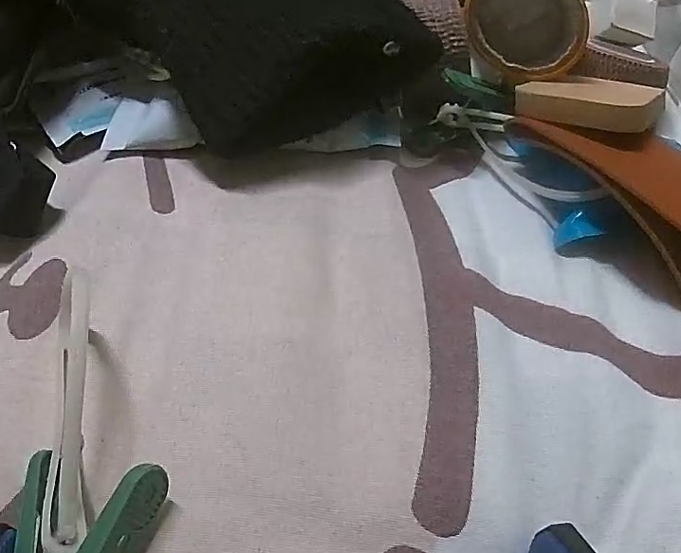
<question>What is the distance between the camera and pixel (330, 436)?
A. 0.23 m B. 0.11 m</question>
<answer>B</answer>
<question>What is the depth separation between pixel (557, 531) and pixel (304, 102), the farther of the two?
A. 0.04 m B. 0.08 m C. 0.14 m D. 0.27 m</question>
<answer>B</answer>
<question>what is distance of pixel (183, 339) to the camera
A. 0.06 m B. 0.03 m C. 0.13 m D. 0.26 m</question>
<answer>C</answer>
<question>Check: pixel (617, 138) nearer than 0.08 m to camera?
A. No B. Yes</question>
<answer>A</answer>
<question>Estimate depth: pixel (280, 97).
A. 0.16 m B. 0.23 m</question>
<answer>A</answer>
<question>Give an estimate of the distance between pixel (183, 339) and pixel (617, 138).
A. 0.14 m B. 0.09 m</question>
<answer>A</answer>
